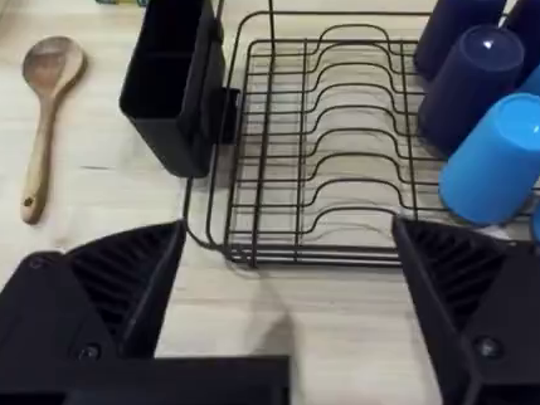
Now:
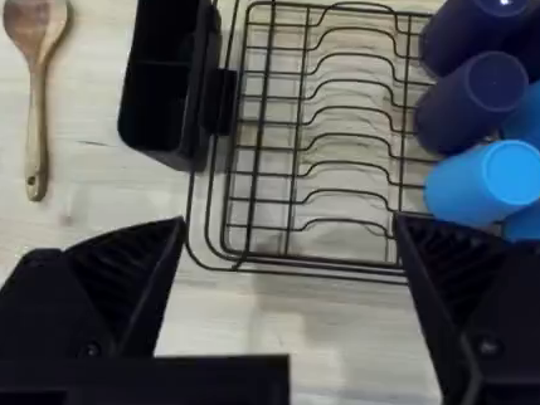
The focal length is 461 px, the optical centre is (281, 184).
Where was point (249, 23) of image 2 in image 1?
[251, 56]
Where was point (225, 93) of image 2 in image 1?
[228, 106]
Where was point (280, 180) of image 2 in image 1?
[286, 186]
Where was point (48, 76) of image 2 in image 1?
[58, 111]
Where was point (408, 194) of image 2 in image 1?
[421, 191]
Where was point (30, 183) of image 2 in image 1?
[27, 204]
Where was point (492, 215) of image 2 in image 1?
[516, 179]
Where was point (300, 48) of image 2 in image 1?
[299, 71]
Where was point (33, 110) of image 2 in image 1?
[39, 138]
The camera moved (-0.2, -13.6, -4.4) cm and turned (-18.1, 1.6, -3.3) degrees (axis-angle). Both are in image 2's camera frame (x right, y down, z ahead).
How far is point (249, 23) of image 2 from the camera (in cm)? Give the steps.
Same point in image 1: (251, 56)
Lens distortion: small
With the camera's turn undone = (251, 56) rotated by (18.1, -1.6, 3.3) degrees = (245, -125)
Parallax in y = -125 - 23 = -148 px
Pixels from centre = -125 - 184 = -309 px
Depth = (focal length * move down - pixels from centre * move ahead) / parallax = (461 * (-13.6) - (-309) * (-4.4)) / (-148) = (-6269.6 - 1359.6) / (-148) = -7629.2 / (-148) = 51.5 cm
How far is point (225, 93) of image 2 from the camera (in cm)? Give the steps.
Same point in image 1: (228, 106)
Lens distortion: small
With the camera's turn undone = (228, 106) rotated by (18.1, -1.6, 3.3) degrees = (218, -63)
Parallax in y = -63 - 93 = -156 px
Pixels from centre = -63 - 184 = -247 px
Depth = (focal length * move down - pixels from centre * move ahead) / parallax = (461 * (-13.6) - (-247) * (-4.4)) / (-156) = (-6269.6 - 1086.8) / (-156) = -7356.4 / (-156) = 47.2 cm
